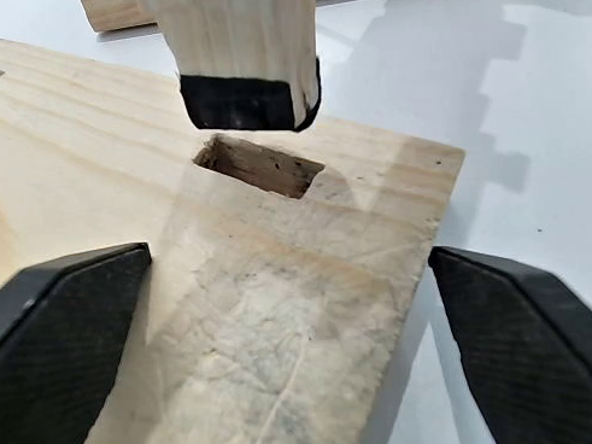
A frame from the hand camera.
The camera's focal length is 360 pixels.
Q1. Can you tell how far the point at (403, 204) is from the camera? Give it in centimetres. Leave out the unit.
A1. 9.8

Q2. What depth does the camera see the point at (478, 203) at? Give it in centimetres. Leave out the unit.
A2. 13.1

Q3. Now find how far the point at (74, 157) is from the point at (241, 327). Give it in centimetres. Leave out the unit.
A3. 8.6

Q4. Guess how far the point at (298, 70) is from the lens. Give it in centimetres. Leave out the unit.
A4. 9.1

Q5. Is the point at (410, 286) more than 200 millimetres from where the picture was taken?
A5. No

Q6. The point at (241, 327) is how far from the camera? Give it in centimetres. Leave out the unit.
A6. 8.3

